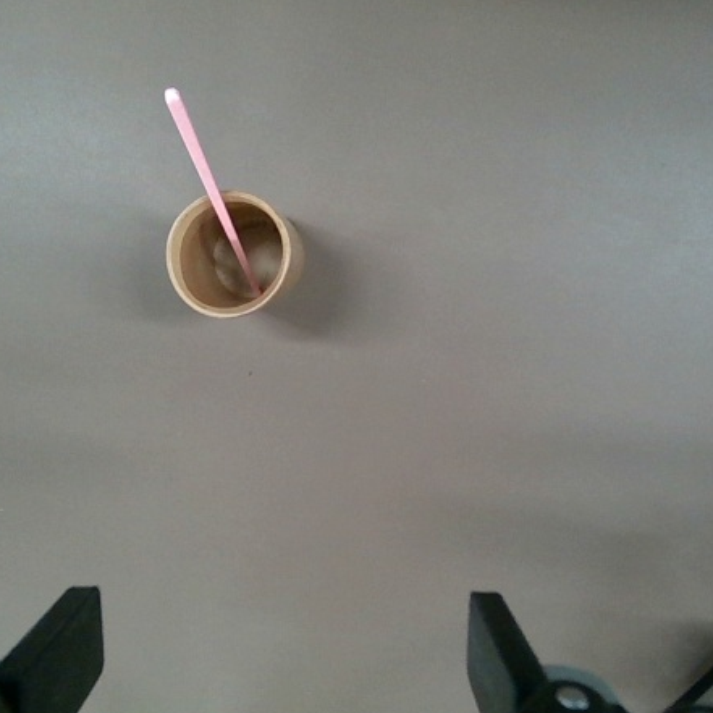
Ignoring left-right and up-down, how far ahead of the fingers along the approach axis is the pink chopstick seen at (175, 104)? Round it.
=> 19 centimeters
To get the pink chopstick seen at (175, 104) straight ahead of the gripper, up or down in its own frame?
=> up
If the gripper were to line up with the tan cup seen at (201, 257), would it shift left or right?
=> left
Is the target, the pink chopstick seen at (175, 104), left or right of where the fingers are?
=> left
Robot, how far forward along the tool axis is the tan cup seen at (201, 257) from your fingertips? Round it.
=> 32 centimeters
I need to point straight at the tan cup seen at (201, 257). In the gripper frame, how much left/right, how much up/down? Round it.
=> left: 8 centimeters / up: 11 centimeters
